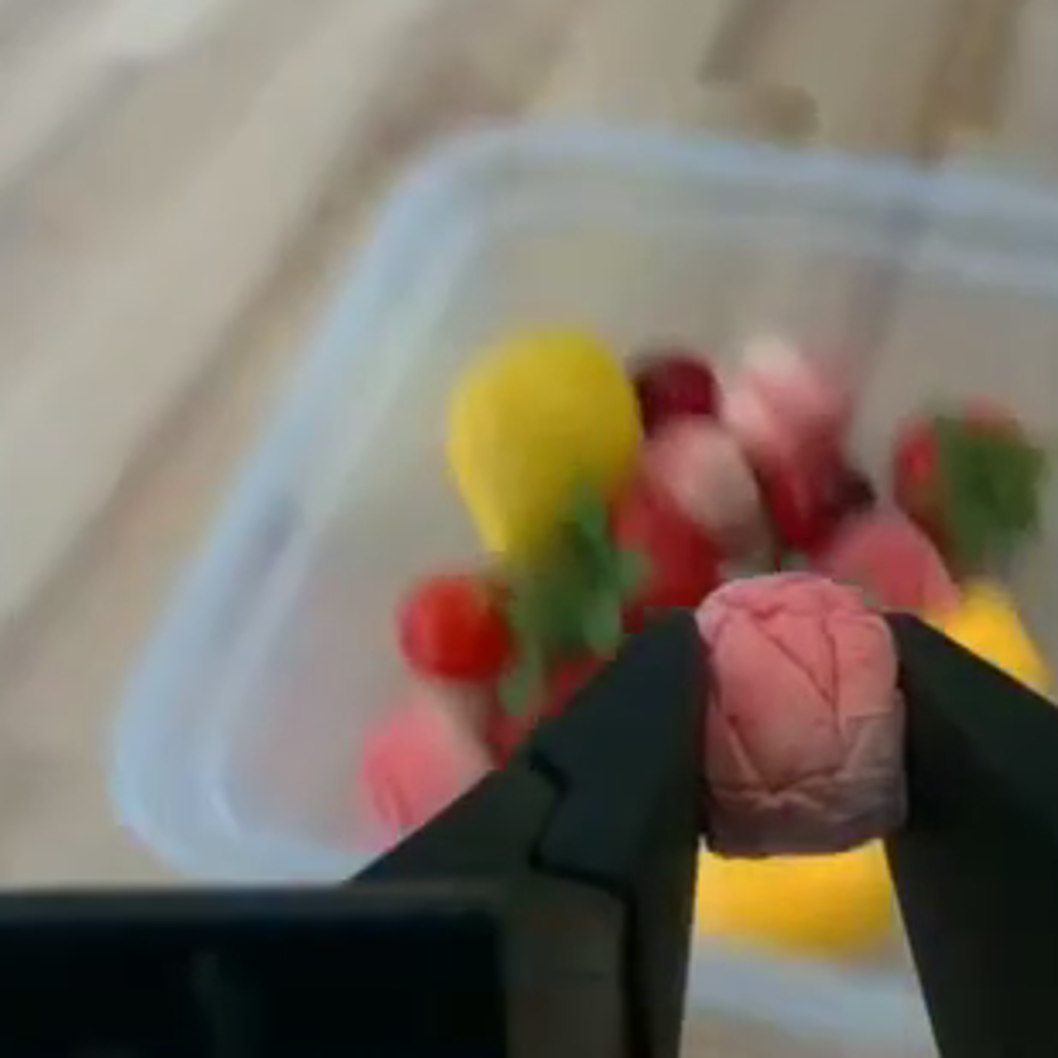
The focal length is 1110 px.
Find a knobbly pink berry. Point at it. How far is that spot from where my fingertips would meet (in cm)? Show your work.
Where the fingertips would meet: pixel (784, 663), depth: about 11.0 cm
Knobbly pink berry: pixel (799, 710), depth: about 9.1 cm
Ahead = object depth - fingertip depth = 9.1 - 11.0 = -1.9 cm
Right of the fingertips: about 0.0 cm
Down from the fingertips: about 0.1 cm
Distance = sqrt(ahead^2 + right^2 + down^2) = sqrt((-1.9)^2 + 0.0^2 + 0.1^2) = 1.9 cm
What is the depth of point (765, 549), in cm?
25.8
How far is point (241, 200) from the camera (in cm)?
37.3
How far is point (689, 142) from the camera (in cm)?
38.4
